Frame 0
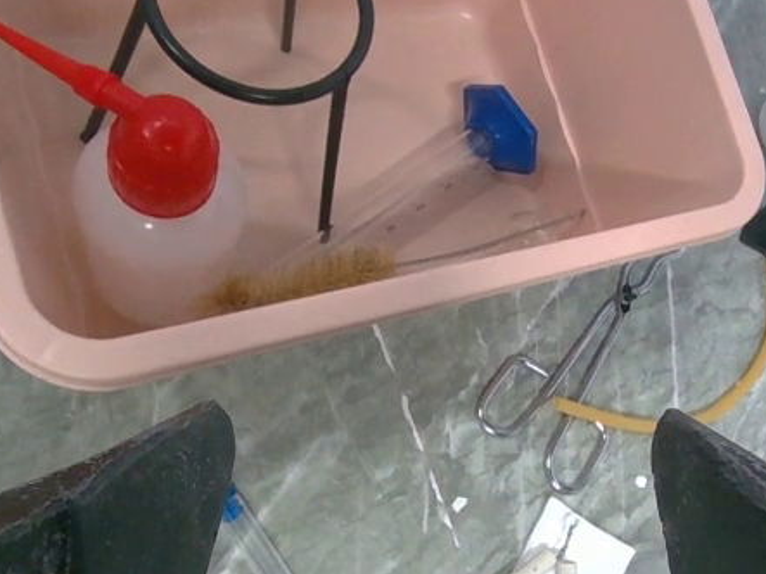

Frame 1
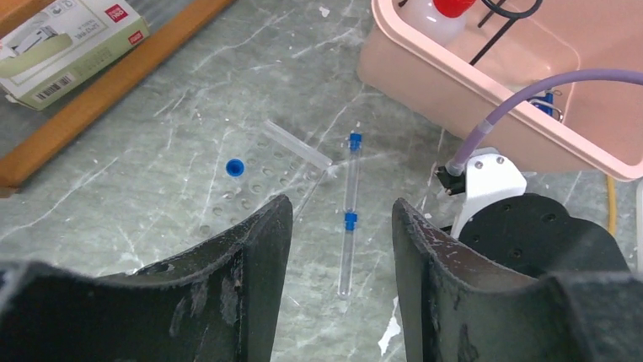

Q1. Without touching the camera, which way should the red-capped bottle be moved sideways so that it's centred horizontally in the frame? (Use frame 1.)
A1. left

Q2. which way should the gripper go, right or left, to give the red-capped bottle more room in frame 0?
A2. right

